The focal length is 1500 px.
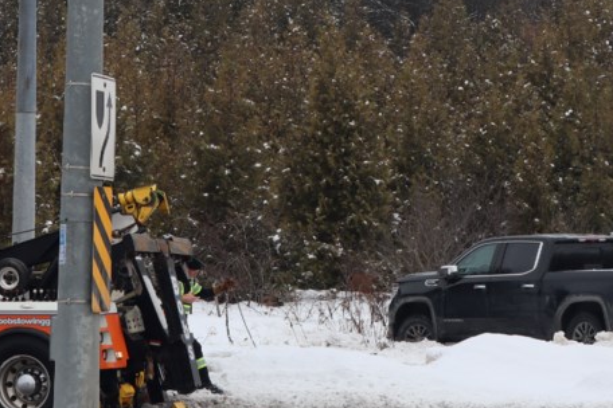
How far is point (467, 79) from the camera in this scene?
48053 mm

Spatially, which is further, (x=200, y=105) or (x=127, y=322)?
(x=200, y=105)

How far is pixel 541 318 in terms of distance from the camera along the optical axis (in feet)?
73.3

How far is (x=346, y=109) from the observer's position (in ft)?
119

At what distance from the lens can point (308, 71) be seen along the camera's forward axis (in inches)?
1609

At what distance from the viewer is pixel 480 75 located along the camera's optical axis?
48.2 meters

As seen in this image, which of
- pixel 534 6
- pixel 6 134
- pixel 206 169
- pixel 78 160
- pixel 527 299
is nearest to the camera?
pixel 78 160

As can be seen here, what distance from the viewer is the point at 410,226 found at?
34361 millimetres

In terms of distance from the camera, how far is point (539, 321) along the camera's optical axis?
22343mm

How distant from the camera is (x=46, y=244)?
1515cm

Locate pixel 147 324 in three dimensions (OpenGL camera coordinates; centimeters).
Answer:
(-160, -121, -1499)

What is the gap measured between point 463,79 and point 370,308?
837 inches

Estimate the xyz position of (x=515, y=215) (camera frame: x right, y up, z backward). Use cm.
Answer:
(526, -28, -3797)

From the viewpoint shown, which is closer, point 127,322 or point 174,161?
point 127,322

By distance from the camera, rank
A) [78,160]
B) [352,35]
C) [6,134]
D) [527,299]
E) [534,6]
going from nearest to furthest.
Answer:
[78,160]
[527,299]
[6,134]
[352,35]
[534,6]

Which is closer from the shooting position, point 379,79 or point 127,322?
point 127,322

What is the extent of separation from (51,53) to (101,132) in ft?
132

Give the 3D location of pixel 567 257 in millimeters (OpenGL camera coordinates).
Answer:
(3923, -795, -22697)

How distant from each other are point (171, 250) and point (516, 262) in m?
8.93

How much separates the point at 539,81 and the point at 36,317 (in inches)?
1181

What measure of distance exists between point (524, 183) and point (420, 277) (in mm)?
14548

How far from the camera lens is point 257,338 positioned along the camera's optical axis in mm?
24240

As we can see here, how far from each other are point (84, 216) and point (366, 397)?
15.5 feet
